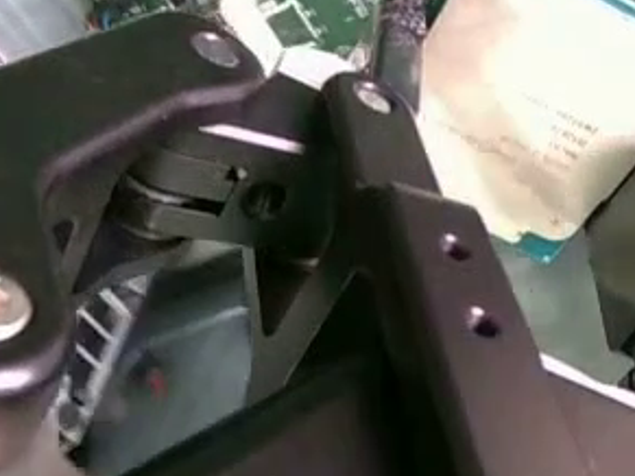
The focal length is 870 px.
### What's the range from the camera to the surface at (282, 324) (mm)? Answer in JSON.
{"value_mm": 110}

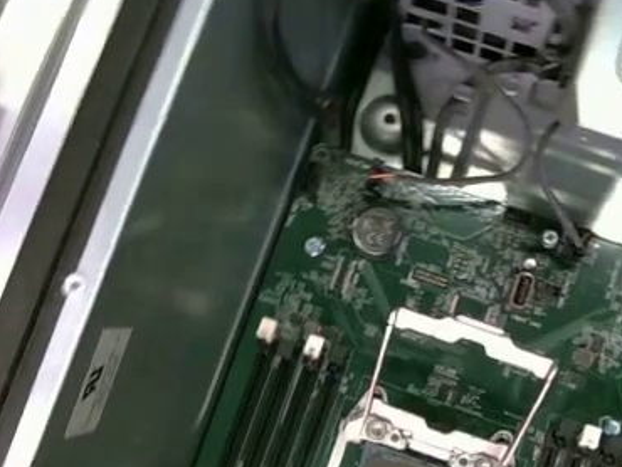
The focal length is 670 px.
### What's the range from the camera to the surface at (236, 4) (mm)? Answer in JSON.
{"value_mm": 192}

